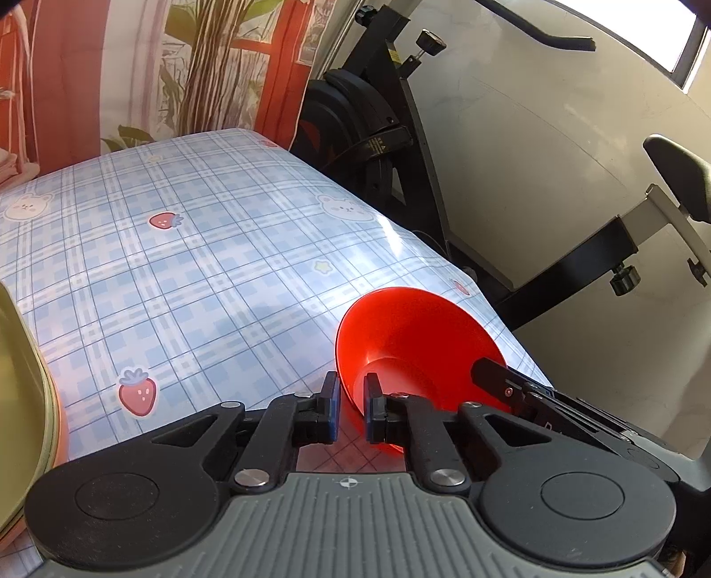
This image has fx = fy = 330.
Tell which is farther away: the plain white wall at (x=533, y=147) or the glossy red plastic bowl at (x=413, y=337).

The plain white wall

Camera-to-table at (x=213, y=248) range in mm?

258 mm

Tell me: the point at (x=518, y=171) or the point at (x=455, y=392), which is nearer the camera?

The point at (x=455, y=392)

Depth reading at the point at (x=122, y=388) in mm?

161 mm

How far away from the viewer does the point at (x=262, y=470) sit in mm?

61 mm

Let me check the distance from the plain white wall at (x=533, y=147) to the glossy red plastic bowl at (x=413, y=337). Report lengths in mm.

725 mm

